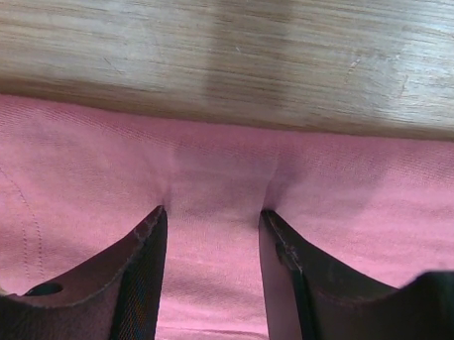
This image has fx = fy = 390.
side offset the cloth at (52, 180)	6 centimeters left.
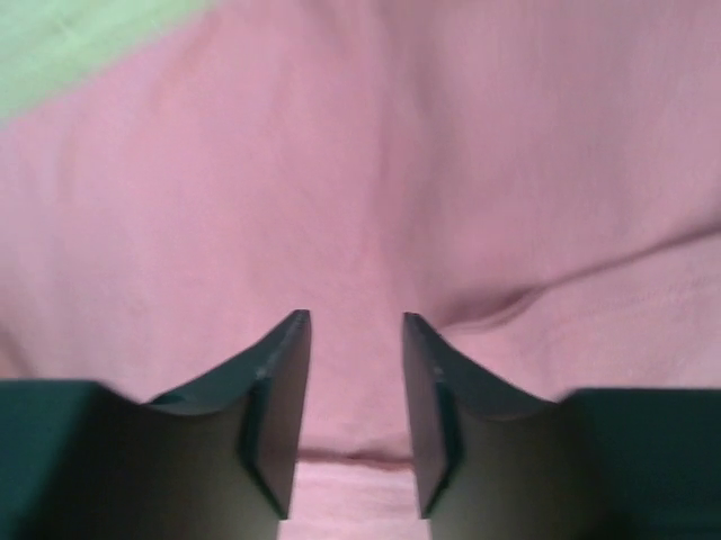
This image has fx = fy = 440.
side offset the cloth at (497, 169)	6 centimeters right.
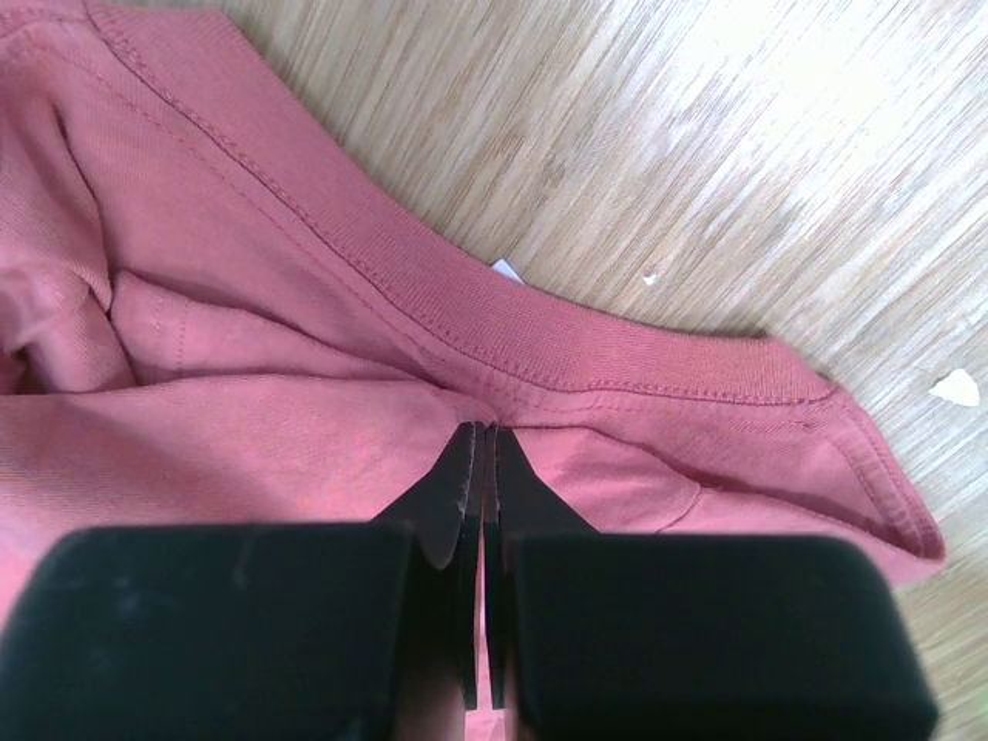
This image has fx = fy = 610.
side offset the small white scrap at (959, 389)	13 centimeters right.
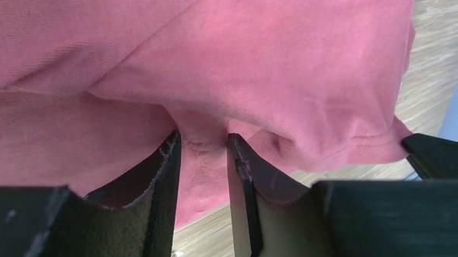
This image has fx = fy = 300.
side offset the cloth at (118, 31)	3 centimeters left.
